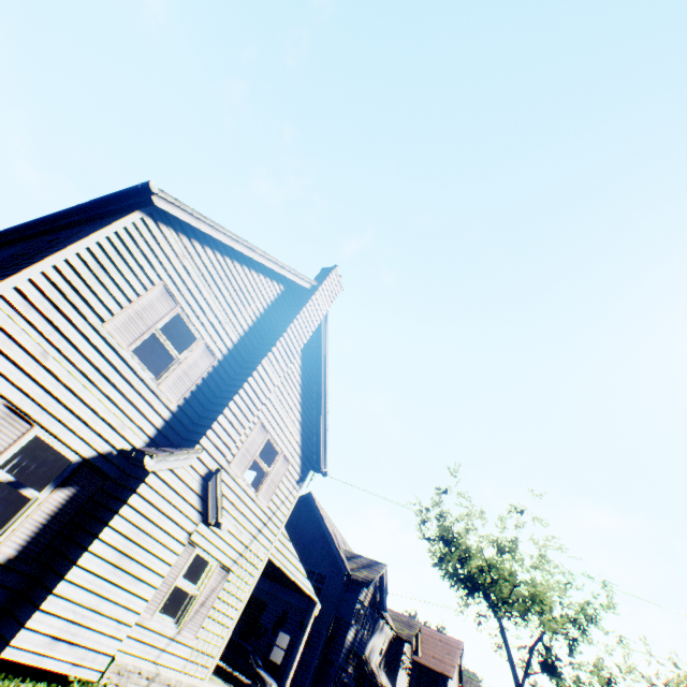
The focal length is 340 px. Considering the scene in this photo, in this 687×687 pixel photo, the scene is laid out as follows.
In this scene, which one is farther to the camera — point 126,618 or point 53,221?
point 53,221

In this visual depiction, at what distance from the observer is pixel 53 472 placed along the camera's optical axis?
639 centimetres

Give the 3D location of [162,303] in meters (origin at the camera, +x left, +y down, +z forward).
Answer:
(4.09, -0.91, 7.77)

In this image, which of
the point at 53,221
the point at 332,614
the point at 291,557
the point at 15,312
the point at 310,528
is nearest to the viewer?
the point at 15,312

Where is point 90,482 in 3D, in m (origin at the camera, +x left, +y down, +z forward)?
(4.85, 2.67, 6.59)

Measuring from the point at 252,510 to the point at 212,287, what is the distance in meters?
6.80

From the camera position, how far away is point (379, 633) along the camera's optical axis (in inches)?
1158

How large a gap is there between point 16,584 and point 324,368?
9.34m

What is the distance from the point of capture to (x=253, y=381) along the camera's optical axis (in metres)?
9.58

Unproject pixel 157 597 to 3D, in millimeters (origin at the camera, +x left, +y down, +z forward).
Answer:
(4251, 5794, 7840)

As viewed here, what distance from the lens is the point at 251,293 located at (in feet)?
33.6

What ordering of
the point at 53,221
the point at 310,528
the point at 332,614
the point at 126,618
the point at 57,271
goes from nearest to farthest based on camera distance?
the point at 57,271 → the point at 126,618 → the point at 53,221 → the point at 332,614 → the point at 310,528

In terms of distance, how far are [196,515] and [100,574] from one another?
2056 mm

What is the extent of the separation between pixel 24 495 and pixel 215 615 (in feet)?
20.4

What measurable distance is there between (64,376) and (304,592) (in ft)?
40.5

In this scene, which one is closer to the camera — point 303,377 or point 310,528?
point 303,377

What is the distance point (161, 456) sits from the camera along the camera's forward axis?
704 centimetres

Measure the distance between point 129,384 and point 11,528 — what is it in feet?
9.32

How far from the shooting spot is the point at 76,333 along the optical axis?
6.35 metres

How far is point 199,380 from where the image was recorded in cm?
867

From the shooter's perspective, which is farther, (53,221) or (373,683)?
(373,683)

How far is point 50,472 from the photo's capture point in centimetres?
631

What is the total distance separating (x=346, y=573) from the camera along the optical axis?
2342 centimetres
